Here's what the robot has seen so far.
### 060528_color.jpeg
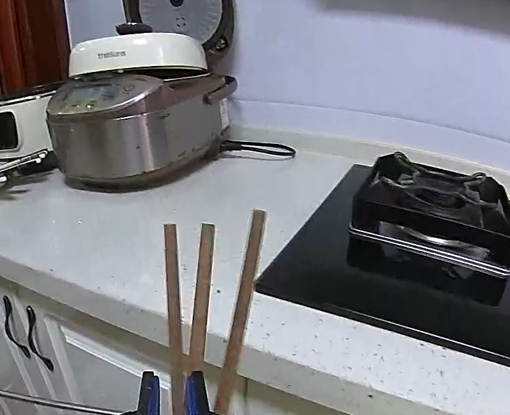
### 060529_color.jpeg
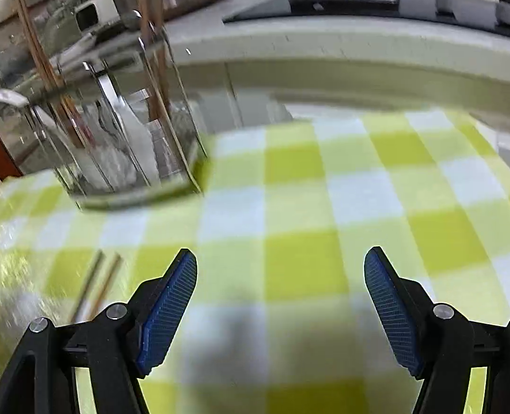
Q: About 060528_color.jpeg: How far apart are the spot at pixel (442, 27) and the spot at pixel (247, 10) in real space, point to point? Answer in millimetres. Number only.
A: 396
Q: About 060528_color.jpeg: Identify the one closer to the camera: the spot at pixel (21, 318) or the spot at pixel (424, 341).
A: spot at pixel (424, 341)
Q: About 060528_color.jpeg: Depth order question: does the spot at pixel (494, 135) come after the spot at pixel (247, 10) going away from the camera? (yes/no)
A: no
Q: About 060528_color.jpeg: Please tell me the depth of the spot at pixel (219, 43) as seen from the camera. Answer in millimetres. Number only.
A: 804
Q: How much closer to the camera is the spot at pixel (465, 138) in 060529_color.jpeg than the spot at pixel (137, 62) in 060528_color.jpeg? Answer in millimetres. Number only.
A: 338
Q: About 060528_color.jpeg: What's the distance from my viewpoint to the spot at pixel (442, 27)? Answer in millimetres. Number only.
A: 667
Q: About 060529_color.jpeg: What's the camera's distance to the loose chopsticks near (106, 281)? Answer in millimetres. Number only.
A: 225
